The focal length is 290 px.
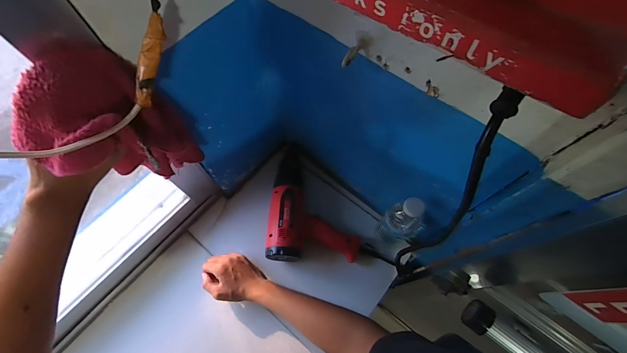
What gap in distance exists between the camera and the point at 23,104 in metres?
0.256

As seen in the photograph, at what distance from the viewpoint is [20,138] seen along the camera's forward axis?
10.81 inches

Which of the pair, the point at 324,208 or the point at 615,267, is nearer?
the point at 615,267

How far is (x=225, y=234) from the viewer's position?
657 mm

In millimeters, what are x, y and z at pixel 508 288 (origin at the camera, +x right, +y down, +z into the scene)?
(294, 168, 436)

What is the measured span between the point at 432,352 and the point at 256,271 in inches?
14.56

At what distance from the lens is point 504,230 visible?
35.4 centimetres

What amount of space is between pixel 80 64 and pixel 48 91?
0.039 metres

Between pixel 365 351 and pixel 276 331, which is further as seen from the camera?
pixel 276 331

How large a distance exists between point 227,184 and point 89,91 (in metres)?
0.381

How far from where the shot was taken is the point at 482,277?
451mm

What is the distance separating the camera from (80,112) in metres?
0.279

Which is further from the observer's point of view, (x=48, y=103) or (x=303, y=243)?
(x=303, y=243)

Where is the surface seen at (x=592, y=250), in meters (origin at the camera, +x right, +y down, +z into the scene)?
(0.259, 0.068, 0.269)

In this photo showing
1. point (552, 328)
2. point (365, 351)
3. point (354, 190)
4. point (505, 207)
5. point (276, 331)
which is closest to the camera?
point (505, 207)

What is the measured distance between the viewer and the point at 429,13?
11.1cm

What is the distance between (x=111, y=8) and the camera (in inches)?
15.17

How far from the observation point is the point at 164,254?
63.8cm

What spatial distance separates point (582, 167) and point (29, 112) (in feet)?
1.545

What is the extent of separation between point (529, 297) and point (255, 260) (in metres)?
0.484

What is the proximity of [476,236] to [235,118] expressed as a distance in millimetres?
444

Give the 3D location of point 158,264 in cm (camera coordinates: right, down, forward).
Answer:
(-33.7, 19.2, 63.0)

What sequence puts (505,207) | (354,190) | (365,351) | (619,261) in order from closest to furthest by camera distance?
(619,261) < (505,207) < (365,351) < (354,190)
